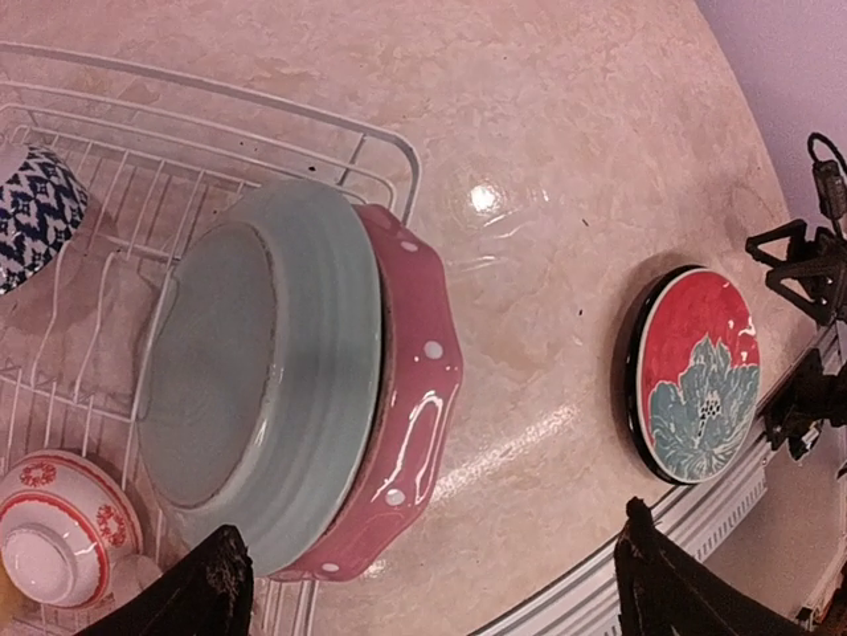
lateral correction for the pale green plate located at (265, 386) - left by 2.2 inches
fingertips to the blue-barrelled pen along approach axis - blue-barrelled pen not visible
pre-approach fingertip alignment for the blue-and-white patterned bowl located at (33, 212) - left by 7.8 inches; up by 2.3 inches
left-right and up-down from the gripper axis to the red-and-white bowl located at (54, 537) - left by 8.2 inches; down by 4.1 inches
